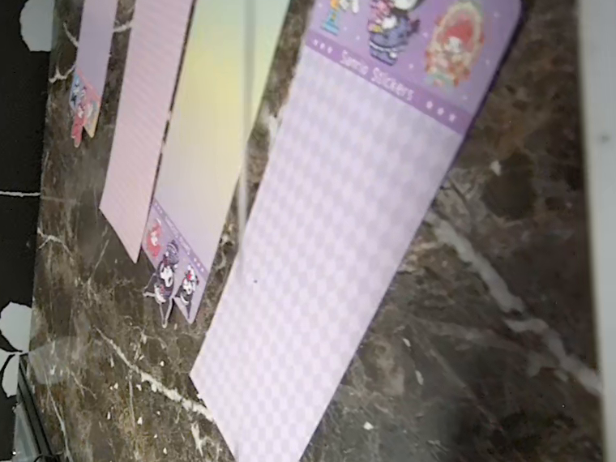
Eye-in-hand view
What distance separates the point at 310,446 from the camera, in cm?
Depth: 22cm.
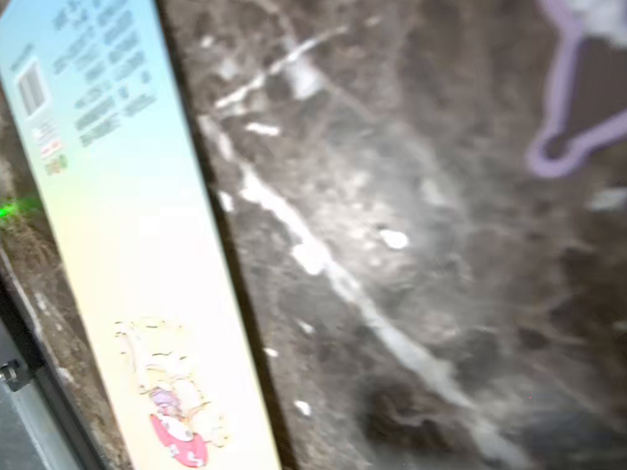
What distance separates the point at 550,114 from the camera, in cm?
Depth: 7cm.
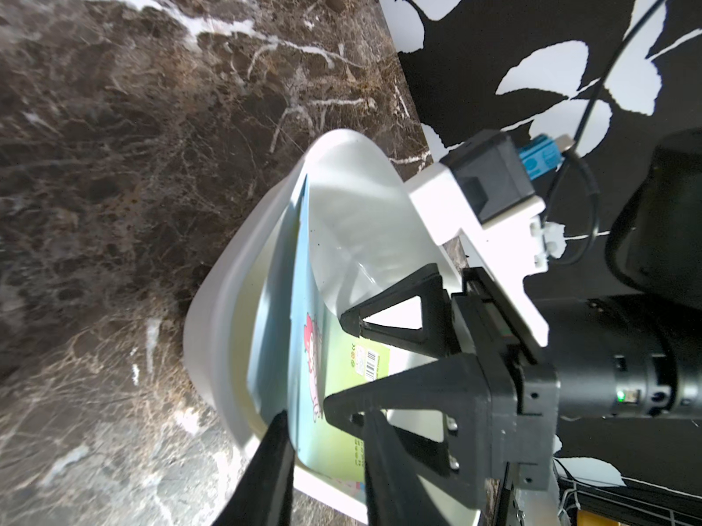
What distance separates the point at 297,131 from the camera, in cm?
Depth: 22cm.
